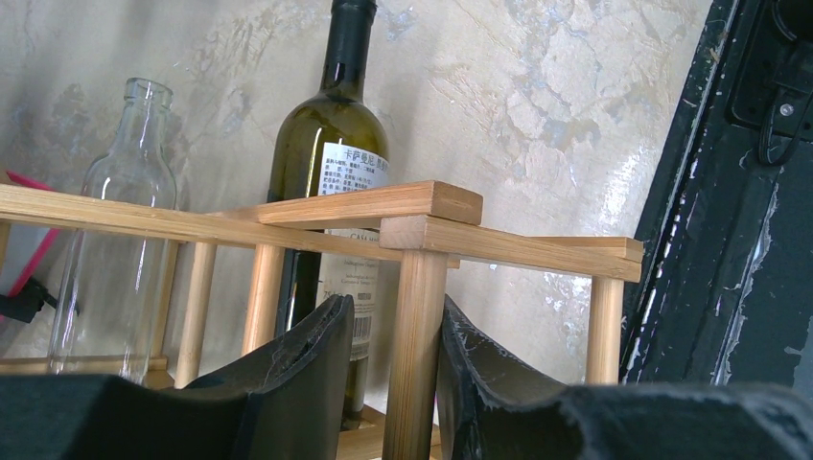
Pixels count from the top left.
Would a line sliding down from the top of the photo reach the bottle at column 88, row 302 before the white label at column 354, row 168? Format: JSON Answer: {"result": "no"}
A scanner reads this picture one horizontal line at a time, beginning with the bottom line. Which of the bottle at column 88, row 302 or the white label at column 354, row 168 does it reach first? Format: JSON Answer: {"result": "the bottle"}
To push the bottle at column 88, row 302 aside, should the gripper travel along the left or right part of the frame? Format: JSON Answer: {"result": "left"}
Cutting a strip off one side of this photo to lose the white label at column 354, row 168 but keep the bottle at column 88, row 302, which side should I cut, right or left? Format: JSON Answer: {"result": "right"}
